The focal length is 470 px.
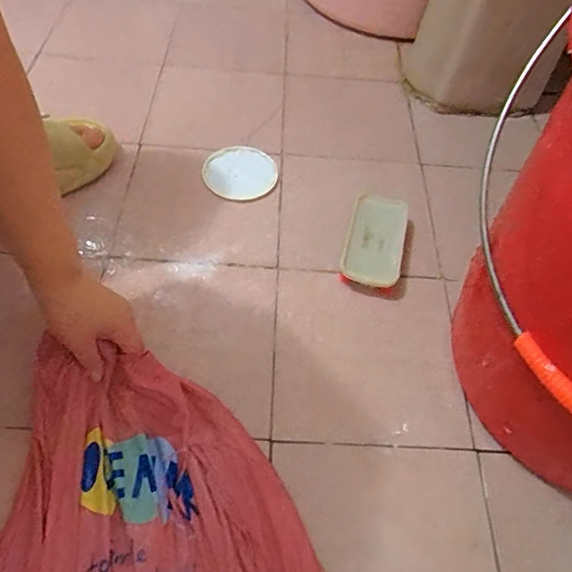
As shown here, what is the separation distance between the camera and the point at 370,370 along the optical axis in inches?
19.82

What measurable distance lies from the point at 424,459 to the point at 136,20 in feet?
2.765

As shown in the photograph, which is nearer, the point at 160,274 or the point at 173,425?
the point at 173,425

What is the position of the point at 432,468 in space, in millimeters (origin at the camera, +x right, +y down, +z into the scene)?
(141, 176, 453)

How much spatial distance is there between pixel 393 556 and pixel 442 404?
0.500 feet

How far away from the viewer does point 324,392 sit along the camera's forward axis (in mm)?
489

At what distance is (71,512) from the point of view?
402 millimetres

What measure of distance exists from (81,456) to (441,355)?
1.228 ft

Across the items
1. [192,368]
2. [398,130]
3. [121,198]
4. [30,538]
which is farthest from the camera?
[398,130]

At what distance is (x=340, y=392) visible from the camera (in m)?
0.489

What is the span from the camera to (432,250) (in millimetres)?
599

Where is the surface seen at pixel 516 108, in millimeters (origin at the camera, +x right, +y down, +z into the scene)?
(363, -280, 741)

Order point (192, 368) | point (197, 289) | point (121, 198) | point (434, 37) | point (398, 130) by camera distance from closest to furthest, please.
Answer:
point (192, 368) < point (197, 289) < point (121, 198) < point (398, 130) < point (434, 37)

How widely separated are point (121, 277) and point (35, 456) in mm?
202

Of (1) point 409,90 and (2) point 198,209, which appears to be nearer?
(2) point 198,209

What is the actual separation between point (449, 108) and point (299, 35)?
11.93 inches

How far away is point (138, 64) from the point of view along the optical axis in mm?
771

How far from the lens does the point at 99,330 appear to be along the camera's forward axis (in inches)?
17.14

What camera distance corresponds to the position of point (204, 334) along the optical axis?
50.9 centimetres

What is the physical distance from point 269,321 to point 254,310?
21 mm

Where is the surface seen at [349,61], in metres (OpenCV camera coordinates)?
(0.108, -0.384, 0.804)

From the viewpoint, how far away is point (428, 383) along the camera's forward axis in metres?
0.496

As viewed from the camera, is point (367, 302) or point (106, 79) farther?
point (106, 79)
